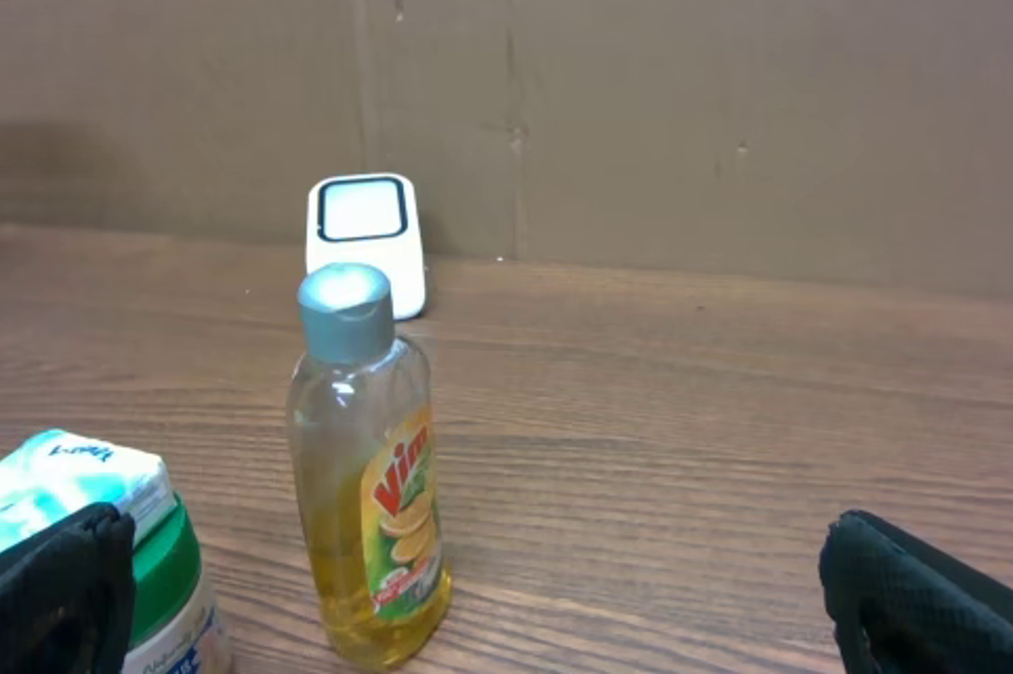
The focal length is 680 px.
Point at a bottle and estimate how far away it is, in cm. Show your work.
Pixel: (362, 433)
Opposite edges: (295, 473), (433, 459)
Span in the image = √((433 - 295)² + (473 - 459)²) = 139 px
Physical span ≈ 5.0 cm
Distance from the camera = focal length × physical span / span in the image = 680 × 5.0 / 139 = 24.5 cm
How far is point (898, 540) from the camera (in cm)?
8.1
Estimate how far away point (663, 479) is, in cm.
37.3
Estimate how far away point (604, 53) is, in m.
0.559
